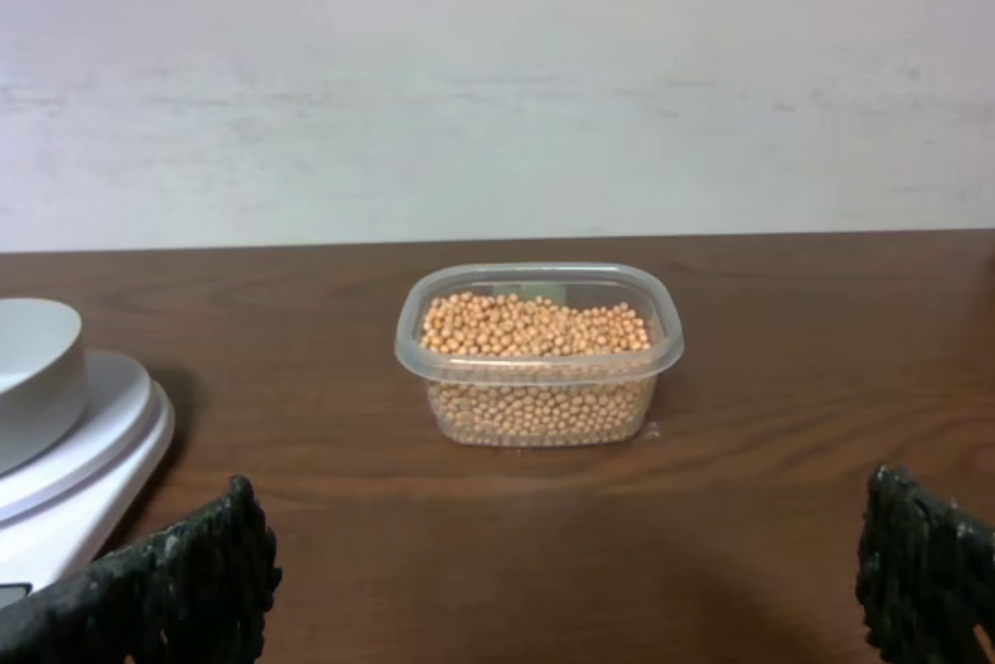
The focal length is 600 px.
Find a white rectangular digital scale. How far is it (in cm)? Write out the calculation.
Position in the image: (46, 508)
Opposite edges: (24, 465), (108, 537)
Span in pixels = √((108 - 24)² + (537 - 465)²) = 111 px
Real span ≈ 5.1 cm
Depth = focal length × real span / span in pixels = 600 × 5.1 / 111 = 27.6 cm
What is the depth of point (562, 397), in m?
0.32
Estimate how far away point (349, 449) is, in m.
0.35
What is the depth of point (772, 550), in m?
0.29
